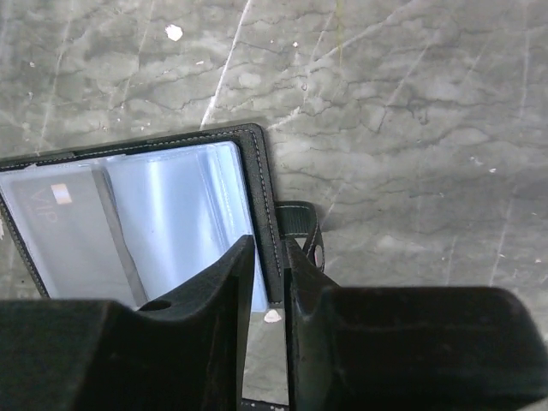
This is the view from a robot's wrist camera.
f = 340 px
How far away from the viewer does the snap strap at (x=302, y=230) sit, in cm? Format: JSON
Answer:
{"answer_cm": 17.6}
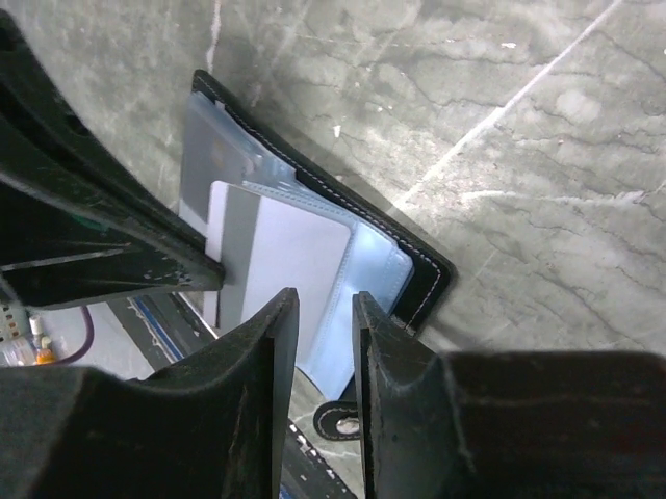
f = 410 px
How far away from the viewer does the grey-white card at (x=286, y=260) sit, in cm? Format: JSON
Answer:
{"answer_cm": 16.6}
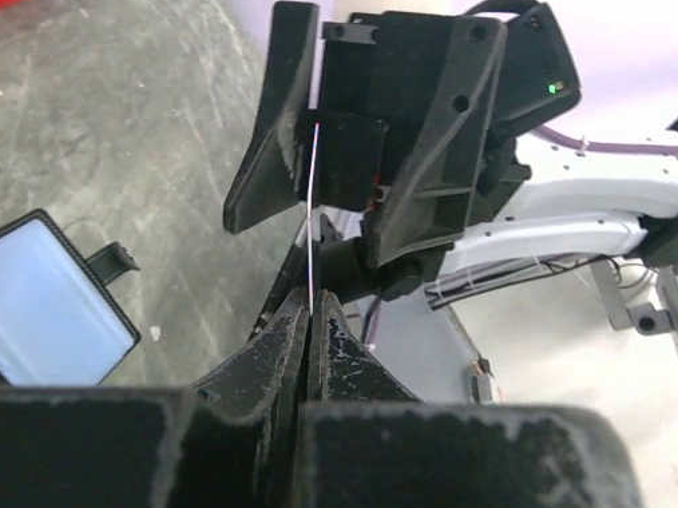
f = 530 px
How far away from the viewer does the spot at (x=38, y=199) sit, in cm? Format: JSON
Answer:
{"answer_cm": 31.9}
